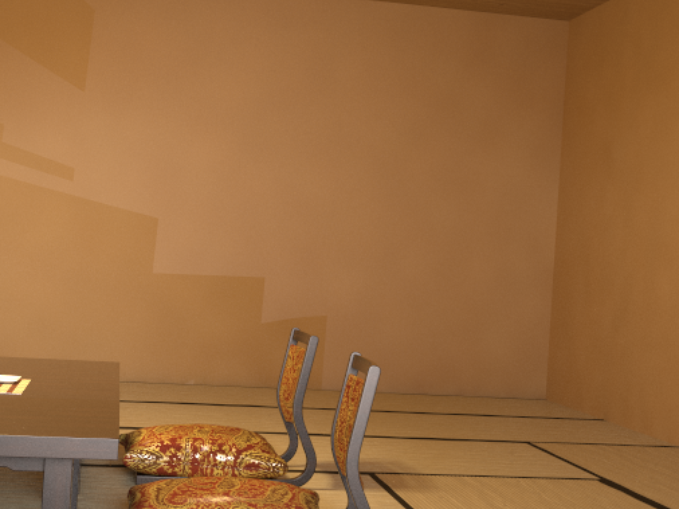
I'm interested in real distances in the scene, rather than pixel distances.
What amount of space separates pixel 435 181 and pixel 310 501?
455 centimetres

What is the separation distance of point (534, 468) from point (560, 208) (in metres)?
3.10

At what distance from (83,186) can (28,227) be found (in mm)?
415

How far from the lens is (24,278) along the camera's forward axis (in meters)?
7.23

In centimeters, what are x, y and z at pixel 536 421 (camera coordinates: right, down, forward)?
(110, 93, 663)

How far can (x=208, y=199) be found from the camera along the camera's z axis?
743 cm

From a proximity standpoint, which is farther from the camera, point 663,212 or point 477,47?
point 477,47

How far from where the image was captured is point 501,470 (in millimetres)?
4872

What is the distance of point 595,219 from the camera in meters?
7.20

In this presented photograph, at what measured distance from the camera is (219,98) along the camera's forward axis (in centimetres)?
744

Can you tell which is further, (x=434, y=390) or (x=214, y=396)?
(x=434, y=390)

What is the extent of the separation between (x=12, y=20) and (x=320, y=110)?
1.95 m

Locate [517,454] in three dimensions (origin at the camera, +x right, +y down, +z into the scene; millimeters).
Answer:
(800, 900, 5343)

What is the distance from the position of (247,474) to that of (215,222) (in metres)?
3.47

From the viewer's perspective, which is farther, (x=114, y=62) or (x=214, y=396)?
(x=114, y=62)

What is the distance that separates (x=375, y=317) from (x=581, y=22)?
7.58 feet

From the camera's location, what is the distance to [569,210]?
763 centimetres

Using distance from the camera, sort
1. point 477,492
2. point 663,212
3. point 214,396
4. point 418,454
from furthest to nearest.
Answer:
point 214,396, point 663,212, point 418,454, point 477,492

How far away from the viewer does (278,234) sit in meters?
7.51

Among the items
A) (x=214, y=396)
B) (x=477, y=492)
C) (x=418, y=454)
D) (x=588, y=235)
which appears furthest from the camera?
(x=588, y=235)

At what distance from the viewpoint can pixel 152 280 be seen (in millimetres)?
7373

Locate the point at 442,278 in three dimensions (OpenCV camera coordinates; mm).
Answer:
(665, 157, 7704)

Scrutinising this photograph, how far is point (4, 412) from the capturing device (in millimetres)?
3144
